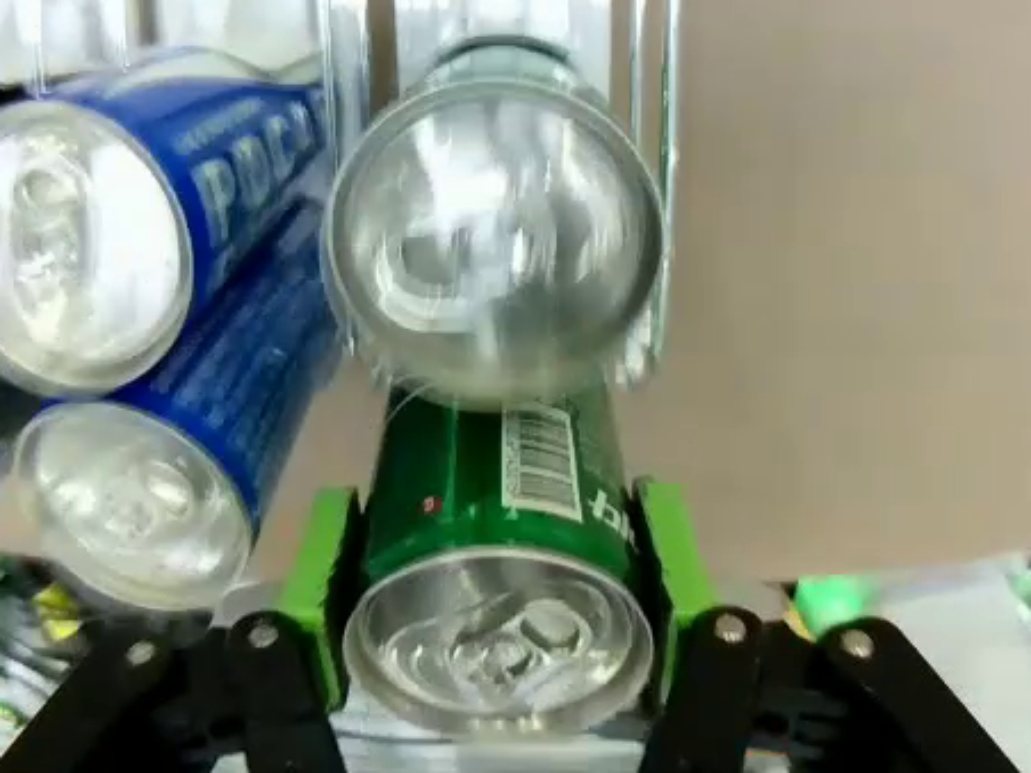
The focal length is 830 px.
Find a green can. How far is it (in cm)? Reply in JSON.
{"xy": [498, 623], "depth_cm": 11.3}
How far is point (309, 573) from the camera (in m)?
0.114
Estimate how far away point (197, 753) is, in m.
0.089
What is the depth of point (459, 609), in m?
0.112
